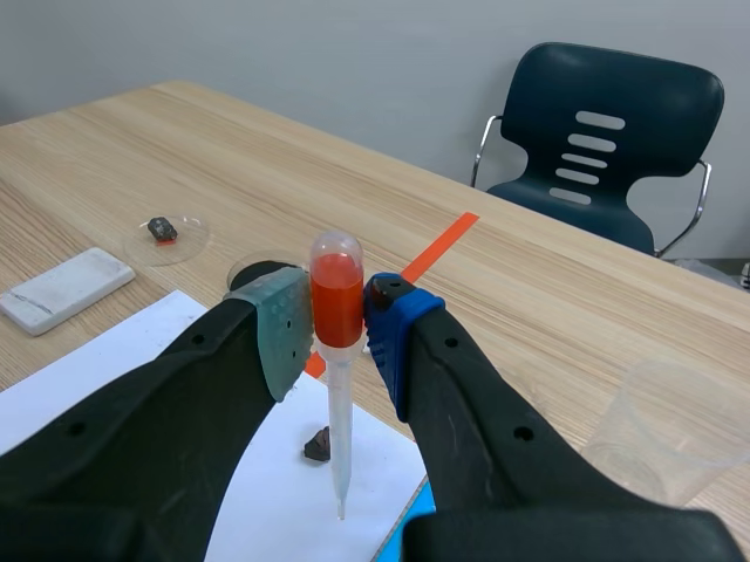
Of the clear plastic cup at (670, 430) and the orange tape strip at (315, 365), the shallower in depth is the clear plastic cup.
